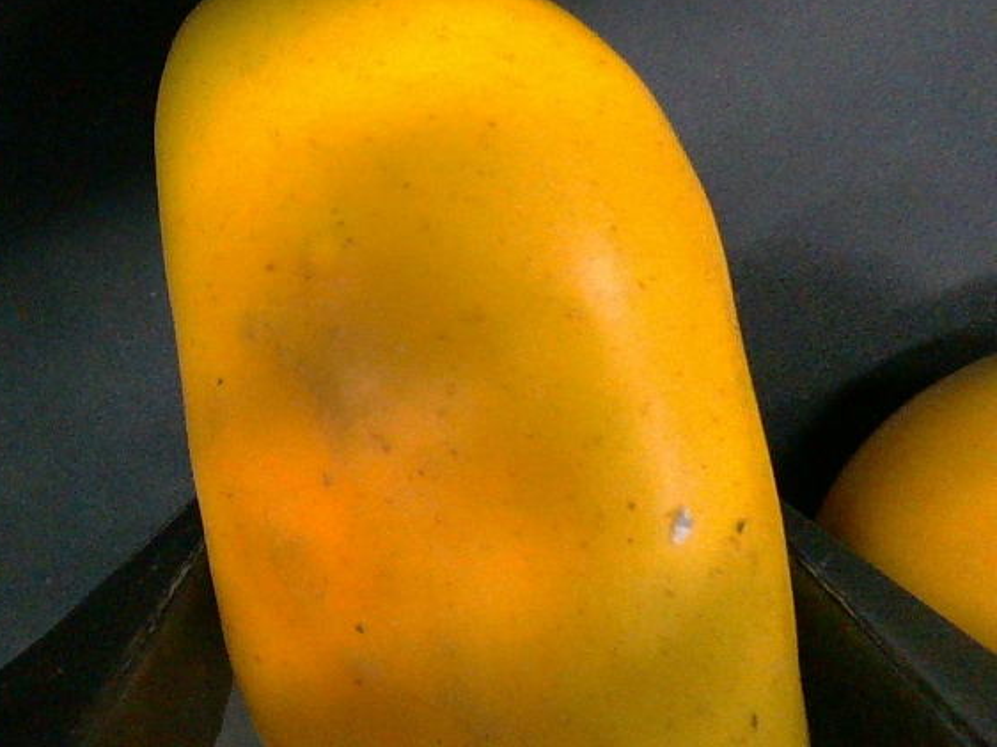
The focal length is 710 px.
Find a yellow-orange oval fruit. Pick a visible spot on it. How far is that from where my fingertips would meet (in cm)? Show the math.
Where the fingertips would meet: pixel (485, 488), depth: about 10.0 cm
Yellow-orange oval fruit: pixel (490, 508), depth: about 6.1 cm
Forward = object depth - fingertip depth = 6.1 - 10.0 = -3.9 cm
Right of the fingertips: about -0.3 cm
Down from the fingertips: about -0.7 cm
Distance = sqrt(forward^2 + right^2 + down^2) = sqrt((-3.9)^2 + (-0.3)^2 + (-0.7)^2) = 4.0 cm
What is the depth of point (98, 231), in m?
0.112
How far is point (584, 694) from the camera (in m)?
0.060
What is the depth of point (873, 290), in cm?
11.2
